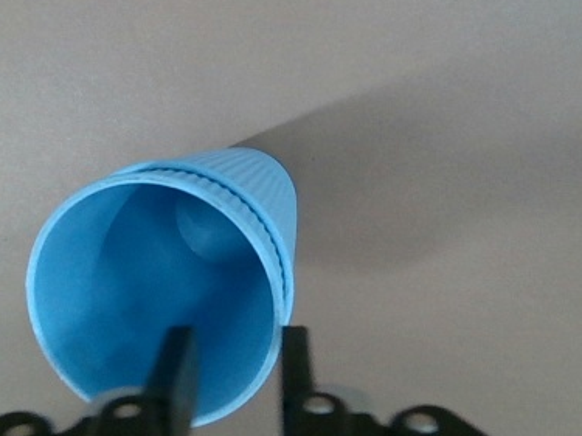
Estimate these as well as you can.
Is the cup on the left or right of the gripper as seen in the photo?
Left.
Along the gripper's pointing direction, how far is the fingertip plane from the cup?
0.096 m.
